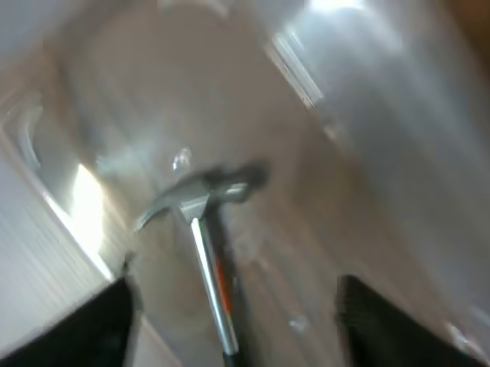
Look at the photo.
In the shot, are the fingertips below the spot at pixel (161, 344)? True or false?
False
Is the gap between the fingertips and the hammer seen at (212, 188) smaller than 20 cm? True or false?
True
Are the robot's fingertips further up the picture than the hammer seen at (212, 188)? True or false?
False
